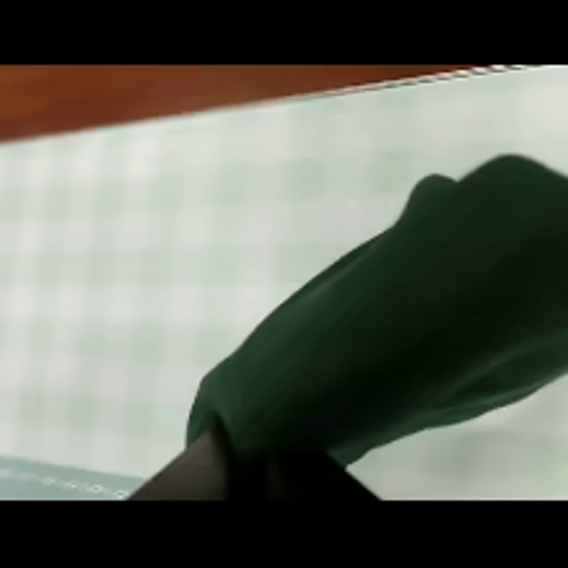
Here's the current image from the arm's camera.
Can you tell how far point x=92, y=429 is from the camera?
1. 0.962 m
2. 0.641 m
2. 0.641 m

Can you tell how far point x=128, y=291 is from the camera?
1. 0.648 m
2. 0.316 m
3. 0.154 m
1. 0.648 m

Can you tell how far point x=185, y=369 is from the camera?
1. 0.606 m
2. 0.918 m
1. 0.606 m

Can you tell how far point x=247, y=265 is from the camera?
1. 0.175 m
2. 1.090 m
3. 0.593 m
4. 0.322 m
3. 0.593 m

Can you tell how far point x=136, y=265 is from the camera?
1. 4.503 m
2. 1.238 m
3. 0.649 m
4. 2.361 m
3. 0.649 m

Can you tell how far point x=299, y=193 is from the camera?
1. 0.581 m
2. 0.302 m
1. 0.581 m

